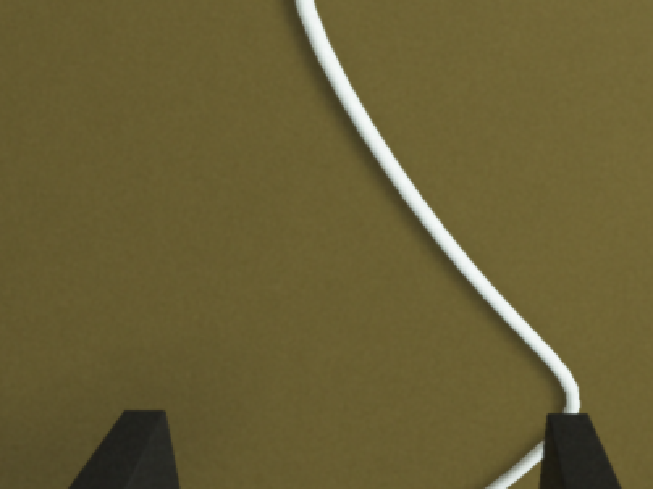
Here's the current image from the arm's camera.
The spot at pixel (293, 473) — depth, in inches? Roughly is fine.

9 inches

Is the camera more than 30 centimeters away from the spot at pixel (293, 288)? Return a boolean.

false

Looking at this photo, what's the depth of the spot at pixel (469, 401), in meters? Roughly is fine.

0.21 meters

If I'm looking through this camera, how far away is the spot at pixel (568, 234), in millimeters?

180 millimeters

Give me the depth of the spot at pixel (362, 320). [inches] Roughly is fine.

8 inches

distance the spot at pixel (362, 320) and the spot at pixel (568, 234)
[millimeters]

63 millimeters

